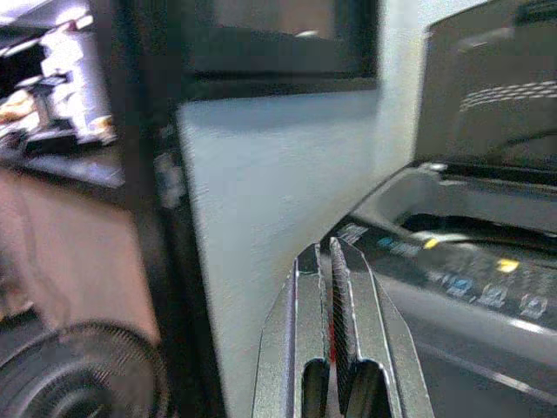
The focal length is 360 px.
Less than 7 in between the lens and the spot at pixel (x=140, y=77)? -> no
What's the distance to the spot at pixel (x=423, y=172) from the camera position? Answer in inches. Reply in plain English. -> The depth of the spot at pixel (x=423, y=172) is 24.2 in.
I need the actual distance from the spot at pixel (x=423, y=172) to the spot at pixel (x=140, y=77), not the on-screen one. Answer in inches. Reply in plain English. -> Going straight from the spot at pixel (x=423, y=172) to the spot at pixel (x=140, y=77) covers 18.4 in.
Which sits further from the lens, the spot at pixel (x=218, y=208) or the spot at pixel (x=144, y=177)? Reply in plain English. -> In this photo, of the spot at pixel (x=144, y=177) and the spot at pixel (x=218, y=208), the more distant one is the spot at pixel (x=218, y=208).
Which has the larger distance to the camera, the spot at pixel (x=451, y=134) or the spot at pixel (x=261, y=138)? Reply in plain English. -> Of the spot at pixel (x=451, y=134) and the spot at pixel (x=261, y=138), the more distant from the viewpoint is the spot at pixel (x=451, y=134).
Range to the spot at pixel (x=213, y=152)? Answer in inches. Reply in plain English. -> Seen from the camera, the spot at pixel (x=213, y=152) lies at a depth of 18.2 in.
